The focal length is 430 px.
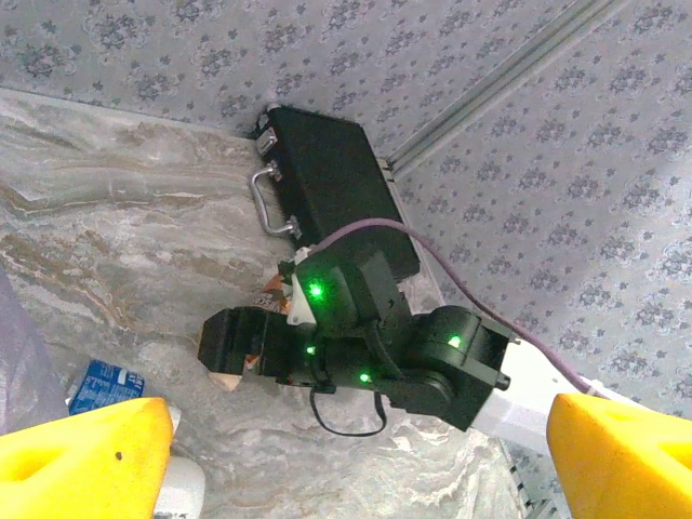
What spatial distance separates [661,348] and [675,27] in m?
0.478

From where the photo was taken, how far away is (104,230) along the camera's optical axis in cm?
45.1

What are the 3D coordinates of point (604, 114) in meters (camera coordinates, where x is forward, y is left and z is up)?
(0.682, -0.412, 0.237)

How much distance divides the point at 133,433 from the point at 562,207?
0.783 meters

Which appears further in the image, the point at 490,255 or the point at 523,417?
the point at 490,255

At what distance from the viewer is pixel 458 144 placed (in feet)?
2.835

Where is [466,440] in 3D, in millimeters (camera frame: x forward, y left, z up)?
(686, -187, -293)

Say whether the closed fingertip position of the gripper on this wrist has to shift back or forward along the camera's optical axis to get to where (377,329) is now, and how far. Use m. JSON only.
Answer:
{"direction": "forward", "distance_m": 0.216}

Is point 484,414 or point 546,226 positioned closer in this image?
point 484,414

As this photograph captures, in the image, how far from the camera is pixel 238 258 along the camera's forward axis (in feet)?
1.803

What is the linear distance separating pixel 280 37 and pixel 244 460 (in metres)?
0.503

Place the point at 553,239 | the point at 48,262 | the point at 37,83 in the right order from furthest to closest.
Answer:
the point at 553,239
the point at 37,83
the point at 48,262

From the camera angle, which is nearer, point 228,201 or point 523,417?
point 523,417

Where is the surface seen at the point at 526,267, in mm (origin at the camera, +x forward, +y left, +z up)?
(784, -324, -14)

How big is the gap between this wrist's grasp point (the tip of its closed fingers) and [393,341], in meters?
0.230

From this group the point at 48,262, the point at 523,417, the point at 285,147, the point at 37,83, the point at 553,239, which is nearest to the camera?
the point at 523,417

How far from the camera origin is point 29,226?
406 mm

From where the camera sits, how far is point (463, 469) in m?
0.651

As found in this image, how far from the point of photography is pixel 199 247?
1.705 feet

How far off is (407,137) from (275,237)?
429 millimetres

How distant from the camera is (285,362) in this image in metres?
0.400

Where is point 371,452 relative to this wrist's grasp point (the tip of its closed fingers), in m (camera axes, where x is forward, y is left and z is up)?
(0.460, -0.025, -0.216)

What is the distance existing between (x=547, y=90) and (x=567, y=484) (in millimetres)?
798

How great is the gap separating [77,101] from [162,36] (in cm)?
13.9

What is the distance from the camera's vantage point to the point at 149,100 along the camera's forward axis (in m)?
0.552

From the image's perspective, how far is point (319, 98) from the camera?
0.675 metres

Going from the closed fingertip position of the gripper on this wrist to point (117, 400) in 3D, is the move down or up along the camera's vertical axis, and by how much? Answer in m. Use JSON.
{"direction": "down", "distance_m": 0.077}
